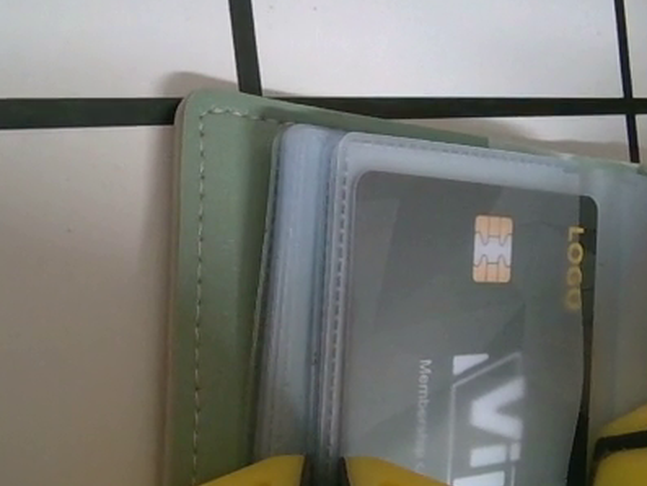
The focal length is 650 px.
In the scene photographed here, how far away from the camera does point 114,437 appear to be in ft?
0.286

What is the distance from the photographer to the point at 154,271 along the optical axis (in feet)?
0.298

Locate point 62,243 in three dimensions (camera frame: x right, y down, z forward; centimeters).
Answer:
(-3.4, 0.0, 8.4)

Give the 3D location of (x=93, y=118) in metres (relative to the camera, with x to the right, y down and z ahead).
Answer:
(-0.031, -0.017, 0.087)

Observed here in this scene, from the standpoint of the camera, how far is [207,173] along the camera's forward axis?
9.3 cm

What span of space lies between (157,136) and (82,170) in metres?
0.012

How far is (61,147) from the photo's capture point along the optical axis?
0.085 meters

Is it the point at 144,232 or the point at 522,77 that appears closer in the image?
the point at 144,232

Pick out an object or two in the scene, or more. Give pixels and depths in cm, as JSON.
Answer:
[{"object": "green card holder", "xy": [220, 313], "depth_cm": 9.3}, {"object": "black credit card", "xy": [450, 344], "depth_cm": 10.4}]

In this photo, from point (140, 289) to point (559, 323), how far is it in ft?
0.243

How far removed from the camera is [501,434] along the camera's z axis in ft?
0.358

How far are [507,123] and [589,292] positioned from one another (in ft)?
0.122

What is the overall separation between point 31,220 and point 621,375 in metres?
0.112

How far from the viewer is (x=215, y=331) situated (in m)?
0.092

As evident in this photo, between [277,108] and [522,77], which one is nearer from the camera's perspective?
[277,108]

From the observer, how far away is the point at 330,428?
9.3 cm

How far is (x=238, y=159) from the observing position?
0.095 meters

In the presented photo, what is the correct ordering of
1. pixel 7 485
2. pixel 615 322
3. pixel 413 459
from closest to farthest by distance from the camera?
1. pixel 7 485
2. pixel 413 459
3. pixel 615 322
